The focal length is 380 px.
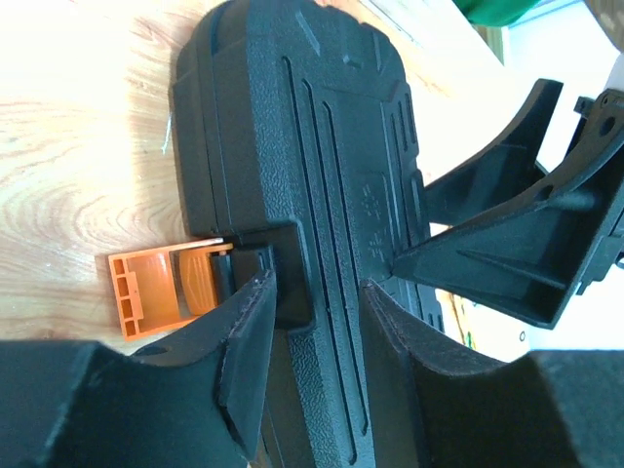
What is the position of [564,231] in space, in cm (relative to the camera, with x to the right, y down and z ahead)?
(11.1, -0.3, 17.1)

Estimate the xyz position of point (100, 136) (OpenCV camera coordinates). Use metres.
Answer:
(-0.092, -0.043, 0.160)

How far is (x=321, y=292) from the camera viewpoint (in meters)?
0.160

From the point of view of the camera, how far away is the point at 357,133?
0.630 ft

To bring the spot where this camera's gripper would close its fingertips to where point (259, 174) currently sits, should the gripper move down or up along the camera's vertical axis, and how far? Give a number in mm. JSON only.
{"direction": "up", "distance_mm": 43}

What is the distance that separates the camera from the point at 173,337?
0.276 feet

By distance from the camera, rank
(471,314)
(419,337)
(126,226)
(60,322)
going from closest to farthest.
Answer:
(419,337) → (60,322) → (126,226) → (471,314)

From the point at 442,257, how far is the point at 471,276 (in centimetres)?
1.8

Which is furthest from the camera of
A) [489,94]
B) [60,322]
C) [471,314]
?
[489,94]

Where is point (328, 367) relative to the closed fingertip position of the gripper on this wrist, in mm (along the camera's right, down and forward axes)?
(5, 36, 11)

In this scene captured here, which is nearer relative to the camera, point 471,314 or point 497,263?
point 497,263

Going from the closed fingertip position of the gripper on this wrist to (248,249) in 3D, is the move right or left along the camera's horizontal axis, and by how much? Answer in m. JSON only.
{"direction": "left", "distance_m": 0.029}

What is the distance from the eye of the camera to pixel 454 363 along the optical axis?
0.220 ft

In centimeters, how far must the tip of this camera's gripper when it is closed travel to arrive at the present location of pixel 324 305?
1.6

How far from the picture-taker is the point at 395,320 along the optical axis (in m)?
0.098

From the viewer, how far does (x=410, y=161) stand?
0.231 metres

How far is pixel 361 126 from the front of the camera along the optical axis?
0.639 feet

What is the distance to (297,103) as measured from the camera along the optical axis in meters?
0.161

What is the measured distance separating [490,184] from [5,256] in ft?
0.837

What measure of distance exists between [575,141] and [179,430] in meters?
0.241

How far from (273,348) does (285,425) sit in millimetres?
36

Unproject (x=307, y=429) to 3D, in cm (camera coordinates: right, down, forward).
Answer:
(-0.4, 8.0, 15.9)

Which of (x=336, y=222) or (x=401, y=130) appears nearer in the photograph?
(x=336, y=222)

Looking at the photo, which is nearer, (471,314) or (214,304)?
(214,304)

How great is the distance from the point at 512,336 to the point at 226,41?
601 millimetres

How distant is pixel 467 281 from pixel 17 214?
0.648 ft

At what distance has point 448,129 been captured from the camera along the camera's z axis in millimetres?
468
